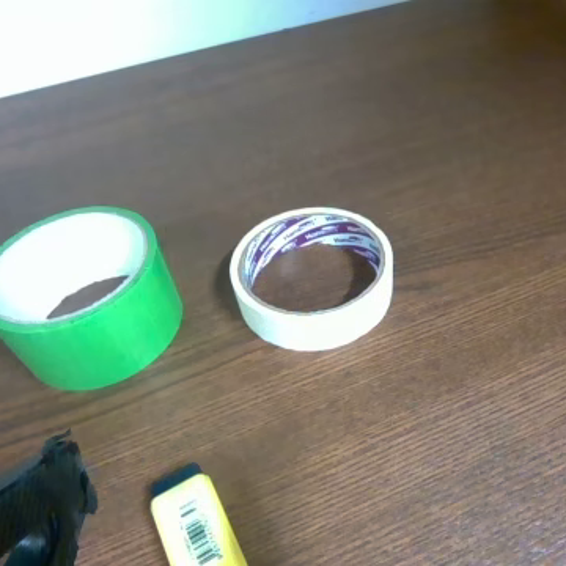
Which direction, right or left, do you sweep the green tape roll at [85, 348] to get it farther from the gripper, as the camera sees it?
Left.
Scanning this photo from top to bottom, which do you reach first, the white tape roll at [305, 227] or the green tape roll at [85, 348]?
The white tape roll.
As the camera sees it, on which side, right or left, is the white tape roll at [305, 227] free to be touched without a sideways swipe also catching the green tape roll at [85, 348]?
Right.
